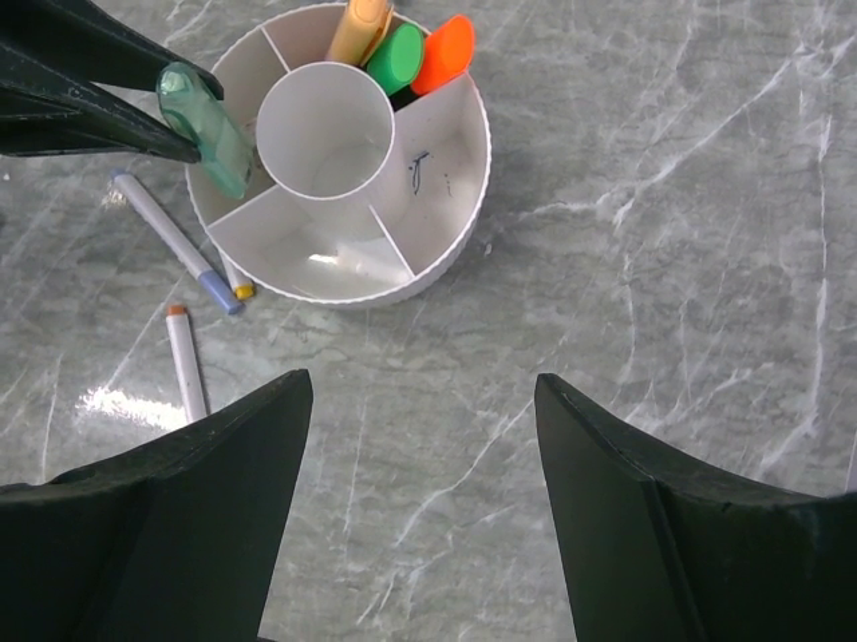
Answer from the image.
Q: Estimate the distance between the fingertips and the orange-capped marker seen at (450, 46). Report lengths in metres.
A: 0.161 m
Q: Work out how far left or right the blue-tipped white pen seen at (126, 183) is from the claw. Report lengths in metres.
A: Left 0.201 m
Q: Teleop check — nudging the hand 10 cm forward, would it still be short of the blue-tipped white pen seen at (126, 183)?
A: Yes
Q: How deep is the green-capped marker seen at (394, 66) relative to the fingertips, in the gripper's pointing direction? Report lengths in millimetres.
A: 148 mm
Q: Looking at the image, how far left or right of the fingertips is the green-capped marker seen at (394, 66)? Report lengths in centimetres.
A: Left 1.5 cm
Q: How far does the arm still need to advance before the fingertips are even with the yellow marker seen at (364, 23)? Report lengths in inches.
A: 5.9 in
